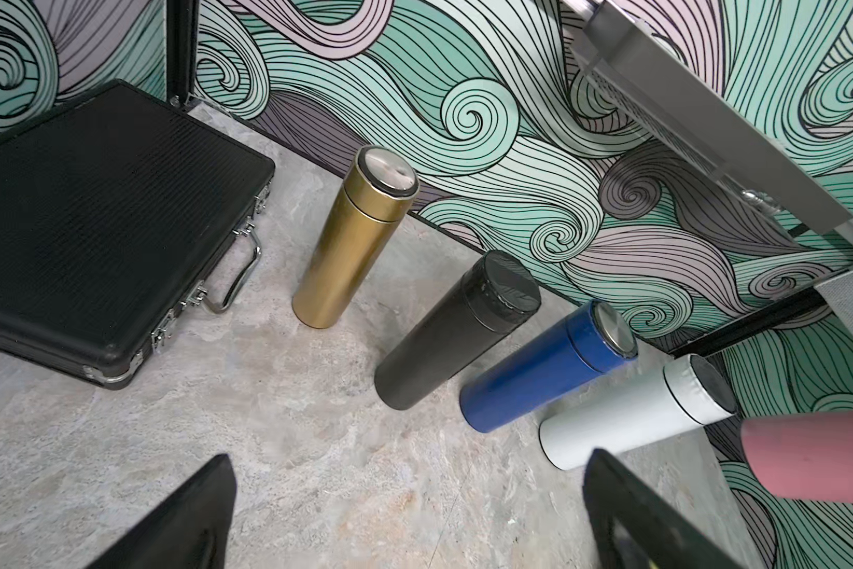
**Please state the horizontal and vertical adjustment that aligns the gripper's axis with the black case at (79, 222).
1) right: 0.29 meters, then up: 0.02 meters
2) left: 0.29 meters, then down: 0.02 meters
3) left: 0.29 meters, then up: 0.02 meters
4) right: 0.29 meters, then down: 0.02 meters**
2) left: 0.29 meters, then down: 0.02 meters

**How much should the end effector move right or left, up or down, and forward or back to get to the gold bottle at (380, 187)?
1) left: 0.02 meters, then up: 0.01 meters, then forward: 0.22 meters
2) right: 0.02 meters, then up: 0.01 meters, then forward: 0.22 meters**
1) left: 0.02 meters, then up: 0.01 meters, then forward: 0.22 meters

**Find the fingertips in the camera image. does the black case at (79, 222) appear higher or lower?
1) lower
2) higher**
2) higher

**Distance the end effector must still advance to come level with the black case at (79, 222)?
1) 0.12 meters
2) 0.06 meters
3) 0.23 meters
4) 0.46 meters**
3) 0.23 meters

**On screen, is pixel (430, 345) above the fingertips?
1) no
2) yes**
2) yes

